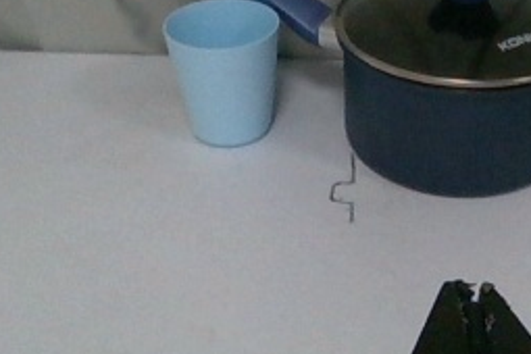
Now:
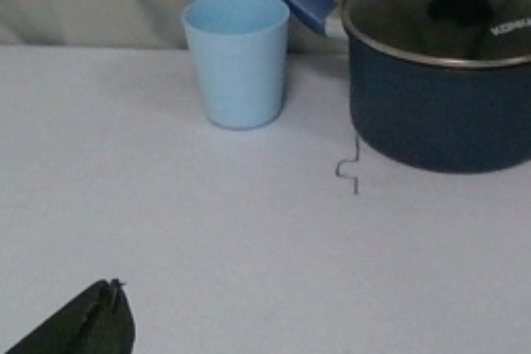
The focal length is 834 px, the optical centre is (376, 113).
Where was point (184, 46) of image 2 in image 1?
[167, 54]
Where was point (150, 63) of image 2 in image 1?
[133, 72]
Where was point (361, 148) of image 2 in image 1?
[357, 168]
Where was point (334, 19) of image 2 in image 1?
[328, 28]
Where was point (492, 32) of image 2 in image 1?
[499, 47]
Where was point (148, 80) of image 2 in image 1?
[130, 90]
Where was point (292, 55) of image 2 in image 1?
[283, 62]
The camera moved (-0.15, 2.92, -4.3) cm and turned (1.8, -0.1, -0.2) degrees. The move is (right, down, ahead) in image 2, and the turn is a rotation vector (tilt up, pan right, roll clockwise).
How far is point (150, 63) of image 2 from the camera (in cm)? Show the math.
In image 1: (133, 72)
Lens distortion: small
Without the rotation = (133, 72) rotated by (-1.8, 0.1, 0.2) degrees = (135, 97)
Disparity in y = 97 - 63 = 34 px
Pixels from centre = 97 - 113 = -16 px
Depth = (focal length × move down - pixels from centre × move ahead) / disparity = (834 × 2.92 - (-16) × (-4.3)) / 34 = (2435.28 - 68.8) / 34 = 2366.48 / 34 = 69.6 cm
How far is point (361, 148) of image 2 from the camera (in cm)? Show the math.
In image 1: (357, 168)
Lens distortion: small
Without the rotation = (357, 168) rotated by (-1.8, 0.1, 0.2) degrees = (358, 194)
Disparity in y = 194 - 148 = 46 px
Pixels from centre = 194 - 113 = 81 px
Depth = (focal length × move down - pixels from centre × move ahead) / disparity = (834 × 2.92 - 81 × (-4.3)) / 46 = (2435.28 - (-348.3)) / 46 = 2783.58 / 46 = 60.5 cm
